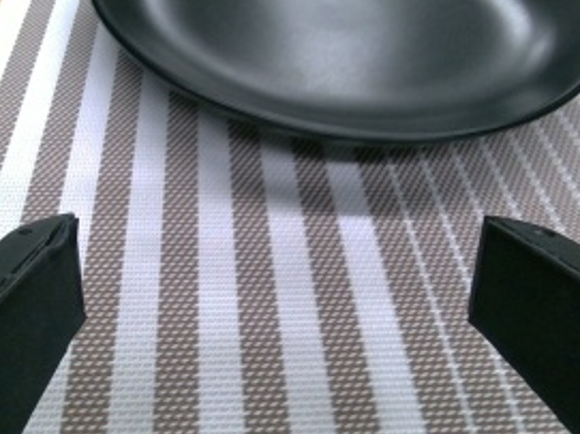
How much farther the surface at (403, 37) is than the surface at (54, 71) from the camera: 0.03 metres.
The distance between the camera and the surface at (240, 116) comes out to 0.14 metres.
The distance between the camera and the surface at (369, 368) comes out to 0.13 metres.
The straight-line distance between the surface at (18, 178) and the surface at (54, 71) is 0.06 metres.
The distance from the surface at (260, 120) to the surface at (403, 37) is 0.11 metres.
The surface at (260, 120) appears at a camera distance of 0.14 metres.
The range from the camera to the surface at (245, 306) is 0.13 metres.
